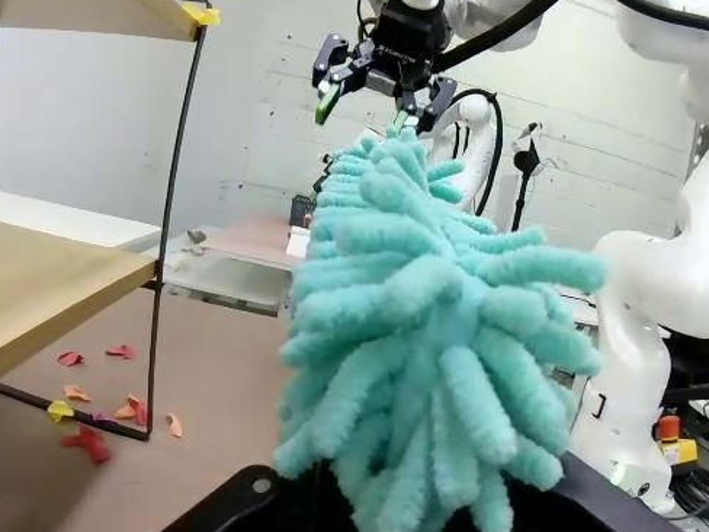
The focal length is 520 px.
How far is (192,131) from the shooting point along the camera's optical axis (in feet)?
10.191

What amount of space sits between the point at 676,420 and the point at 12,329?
2.977ft

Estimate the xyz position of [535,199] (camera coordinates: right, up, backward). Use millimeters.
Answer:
(1169, 429, -3239)

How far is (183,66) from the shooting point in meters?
3.130

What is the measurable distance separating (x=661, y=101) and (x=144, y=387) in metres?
3.759

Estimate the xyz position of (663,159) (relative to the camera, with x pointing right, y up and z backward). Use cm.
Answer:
(217.3, 75.6, -321.1)

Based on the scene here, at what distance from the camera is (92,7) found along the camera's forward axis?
0.271 m

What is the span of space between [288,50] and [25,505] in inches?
123.12

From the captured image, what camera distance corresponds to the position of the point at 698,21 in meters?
0.500

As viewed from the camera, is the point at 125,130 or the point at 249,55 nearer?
the point at 125,130

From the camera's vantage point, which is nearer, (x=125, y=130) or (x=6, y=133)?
(x=6, y=133)

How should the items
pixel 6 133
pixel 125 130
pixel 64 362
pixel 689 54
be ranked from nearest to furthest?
1. pixel 64 362
2. pixel 689 54
3. pixel 6 133
4. pixel 125 130

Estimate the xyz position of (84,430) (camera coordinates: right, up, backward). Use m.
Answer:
(-0.231, -0.140, -0.394)

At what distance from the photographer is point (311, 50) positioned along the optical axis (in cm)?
303.6

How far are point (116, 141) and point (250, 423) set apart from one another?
2.468m

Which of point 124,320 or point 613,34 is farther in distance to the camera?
point 613,34

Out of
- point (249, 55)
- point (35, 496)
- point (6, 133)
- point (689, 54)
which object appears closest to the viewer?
point (35, 496)

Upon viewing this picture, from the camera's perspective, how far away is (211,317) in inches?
29.65

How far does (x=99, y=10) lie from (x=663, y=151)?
12.446ft

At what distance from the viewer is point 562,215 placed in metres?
3.264

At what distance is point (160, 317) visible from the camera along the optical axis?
711mm

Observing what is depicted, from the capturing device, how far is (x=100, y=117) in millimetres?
2275

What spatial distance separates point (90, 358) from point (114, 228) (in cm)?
84.1
